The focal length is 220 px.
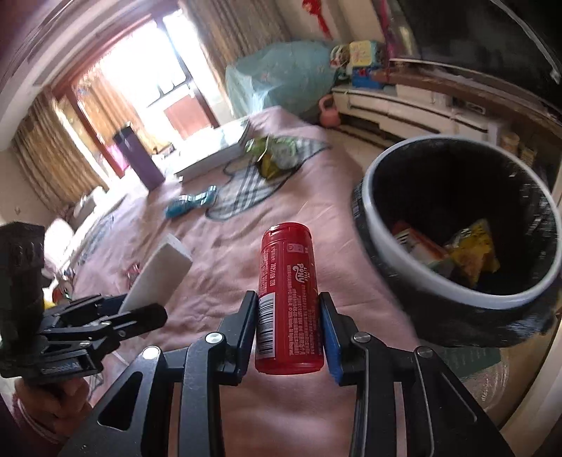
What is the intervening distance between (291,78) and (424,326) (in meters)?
1.693

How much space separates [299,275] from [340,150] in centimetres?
24.9

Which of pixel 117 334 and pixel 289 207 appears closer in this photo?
pixel 117 334

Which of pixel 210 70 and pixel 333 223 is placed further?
pixel 210 70

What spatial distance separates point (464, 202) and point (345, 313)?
8.82 inches

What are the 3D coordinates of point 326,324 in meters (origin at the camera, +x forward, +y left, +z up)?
(0.091, -0.018, -0.038)

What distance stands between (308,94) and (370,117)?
1.673ft

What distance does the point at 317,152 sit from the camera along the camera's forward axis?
0.895ft

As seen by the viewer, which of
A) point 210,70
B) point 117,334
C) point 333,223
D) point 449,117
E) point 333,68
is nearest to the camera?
point 117,334

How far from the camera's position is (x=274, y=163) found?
0.260 metres

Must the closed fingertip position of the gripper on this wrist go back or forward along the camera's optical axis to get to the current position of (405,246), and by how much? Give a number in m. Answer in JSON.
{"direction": "forward", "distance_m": 0.026}

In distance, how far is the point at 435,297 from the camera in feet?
0.335

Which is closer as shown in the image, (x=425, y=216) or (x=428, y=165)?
(x=428, y=165)

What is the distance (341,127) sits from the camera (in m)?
1.453

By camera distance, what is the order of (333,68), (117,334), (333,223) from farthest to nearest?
(333,68) → (333,223) → (117,334)

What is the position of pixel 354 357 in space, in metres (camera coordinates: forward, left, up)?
(0.070, -0.026, -0.044)

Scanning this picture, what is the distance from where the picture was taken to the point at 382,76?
2.684ft

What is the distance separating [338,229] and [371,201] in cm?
3.5

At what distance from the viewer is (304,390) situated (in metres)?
0.107

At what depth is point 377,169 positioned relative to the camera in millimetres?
182

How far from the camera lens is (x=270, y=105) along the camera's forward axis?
130.6 cm

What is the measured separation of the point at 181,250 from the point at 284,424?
0.133 metres

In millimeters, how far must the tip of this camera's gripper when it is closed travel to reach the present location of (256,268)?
65

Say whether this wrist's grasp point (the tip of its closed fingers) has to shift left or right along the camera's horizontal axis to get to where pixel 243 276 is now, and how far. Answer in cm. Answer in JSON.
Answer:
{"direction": "left", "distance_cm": 3.8}

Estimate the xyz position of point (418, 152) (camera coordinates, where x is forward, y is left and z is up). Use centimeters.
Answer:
(19.3, -14.8, 9.8)

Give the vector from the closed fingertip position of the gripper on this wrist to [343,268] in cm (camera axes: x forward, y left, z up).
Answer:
(1.8, -3.9, 1.7)

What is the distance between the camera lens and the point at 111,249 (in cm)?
36.3
